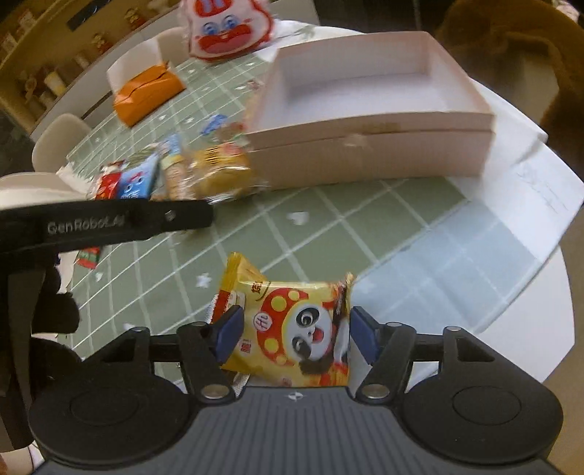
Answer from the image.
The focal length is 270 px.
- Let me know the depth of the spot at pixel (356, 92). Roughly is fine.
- ~30 centimeters
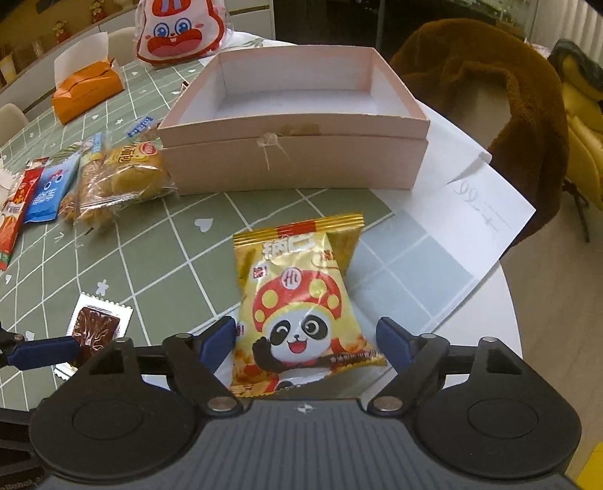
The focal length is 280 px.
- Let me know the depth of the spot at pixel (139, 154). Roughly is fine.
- ~20 centimeters
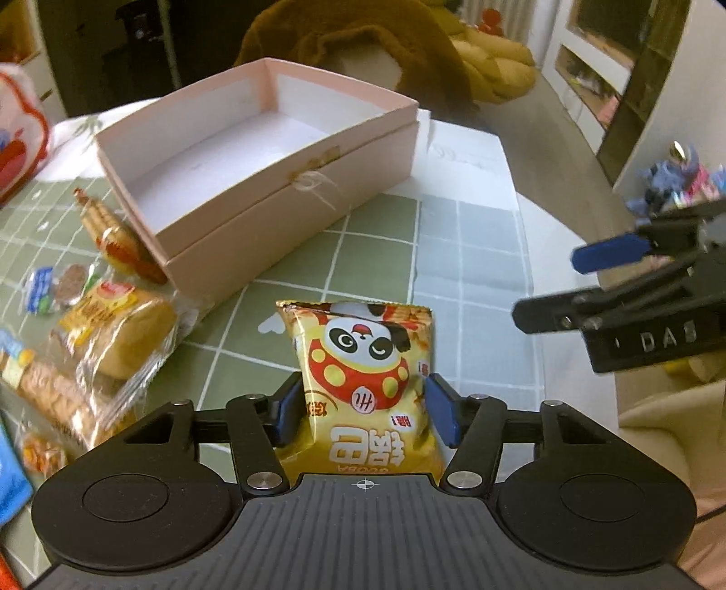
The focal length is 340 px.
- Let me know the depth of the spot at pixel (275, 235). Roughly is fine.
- ~19 centimeters
